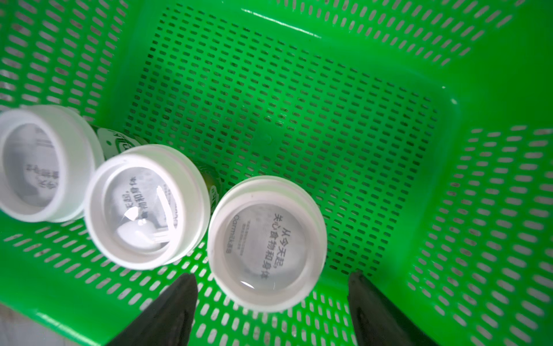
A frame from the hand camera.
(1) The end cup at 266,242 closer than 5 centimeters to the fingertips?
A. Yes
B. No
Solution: A. Yes
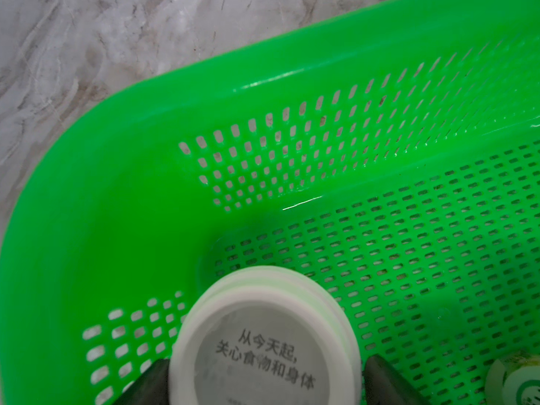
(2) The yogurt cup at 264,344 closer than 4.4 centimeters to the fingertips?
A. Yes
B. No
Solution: A. Yes
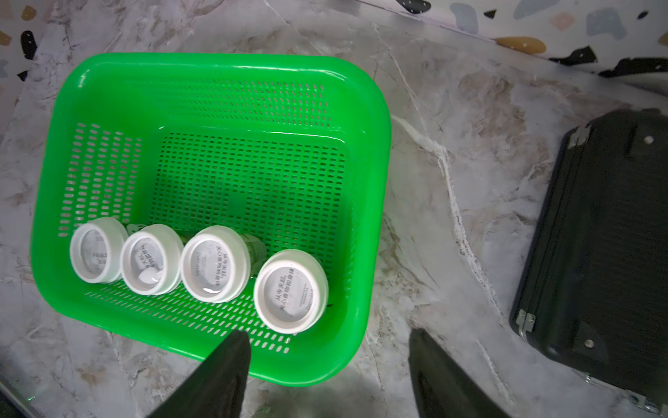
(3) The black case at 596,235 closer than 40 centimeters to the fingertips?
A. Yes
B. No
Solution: A. Yes
